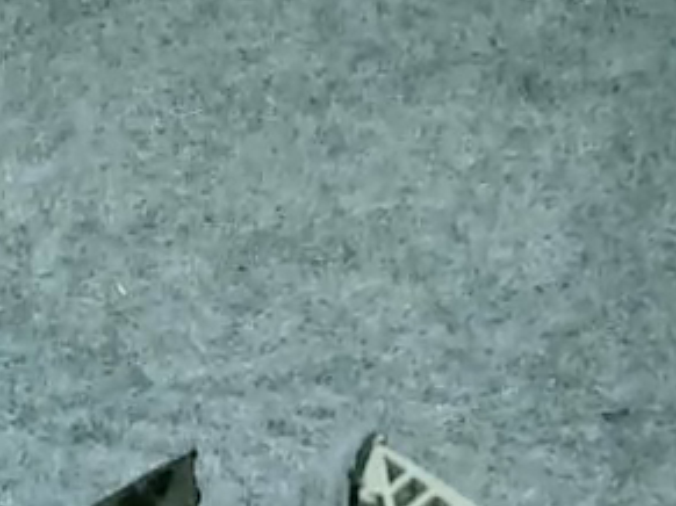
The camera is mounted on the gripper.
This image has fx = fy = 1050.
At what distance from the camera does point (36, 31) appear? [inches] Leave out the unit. 8.0
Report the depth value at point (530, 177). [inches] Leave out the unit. 7.8
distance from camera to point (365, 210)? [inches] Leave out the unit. 7.7
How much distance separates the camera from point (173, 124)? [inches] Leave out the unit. 7.8
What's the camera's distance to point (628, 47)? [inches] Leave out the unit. 8.2
